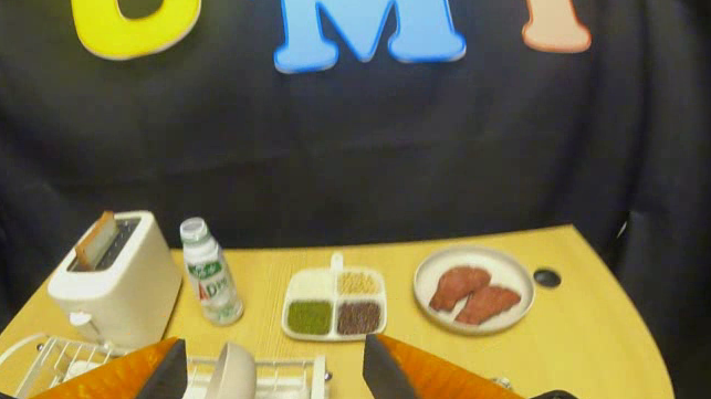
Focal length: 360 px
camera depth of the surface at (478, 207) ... 75.2cm
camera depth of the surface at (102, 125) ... 56.9cm
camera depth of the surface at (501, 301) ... 51.7cm
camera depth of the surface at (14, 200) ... 60.8cm
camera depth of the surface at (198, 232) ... 42.8cm
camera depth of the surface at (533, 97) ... 63.8cm
